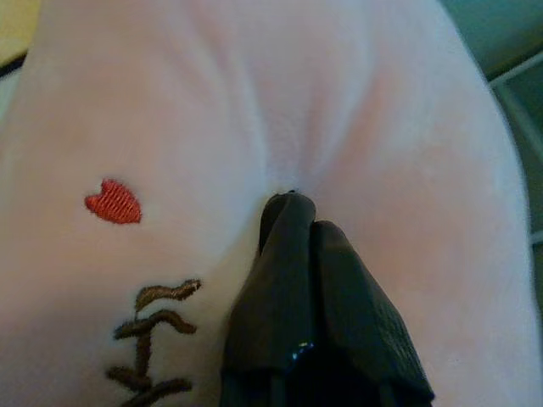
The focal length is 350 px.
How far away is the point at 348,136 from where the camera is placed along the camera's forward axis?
11.3 cm

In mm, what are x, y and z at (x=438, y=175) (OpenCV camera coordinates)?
(56, -10, 118)

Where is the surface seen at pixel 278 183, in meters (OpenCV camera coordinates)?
(0.001, -0.006, 0.103)

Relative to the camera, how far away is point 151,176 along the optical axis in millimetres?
78

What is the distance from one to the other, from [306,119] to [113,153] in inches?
2.24

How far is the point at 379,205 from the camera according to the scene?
0.113 meters

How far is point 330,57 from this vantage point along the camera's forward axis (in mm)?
107

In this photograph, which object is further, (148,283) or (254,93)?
(254,93)

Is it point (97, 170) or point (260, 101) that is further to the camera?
point (260, 101)

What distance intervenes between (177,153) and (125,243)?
0.024 m

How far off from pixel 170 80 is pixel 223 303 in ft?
0.184

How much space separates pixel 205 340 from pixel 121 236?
2.8 centimetres

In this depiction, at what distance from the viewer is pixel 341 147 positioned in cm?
11.2

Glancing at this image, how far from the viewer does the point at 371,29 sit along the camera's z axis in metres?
0.115

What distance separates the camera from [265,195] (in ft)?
0.322

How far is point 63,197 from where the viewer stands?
70 millimetres

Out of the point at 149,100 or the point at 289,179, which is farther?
the point at 289,179

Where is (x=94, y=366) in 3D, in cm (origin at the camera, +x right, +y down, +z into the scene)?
(-3.4, 3.0, 6.4)

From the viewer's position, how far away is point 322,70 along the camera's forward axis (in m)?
0.106

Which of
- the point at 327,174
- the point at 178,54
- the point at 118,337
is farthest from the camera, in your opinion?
the point at 327,174

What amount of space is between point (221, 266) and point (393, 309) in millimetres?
37

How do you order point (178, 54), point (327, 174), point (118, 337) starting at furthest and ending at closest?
point (327, 174)
point (178, 54)
point (118, 337)

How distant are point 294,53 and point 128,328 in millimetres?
85
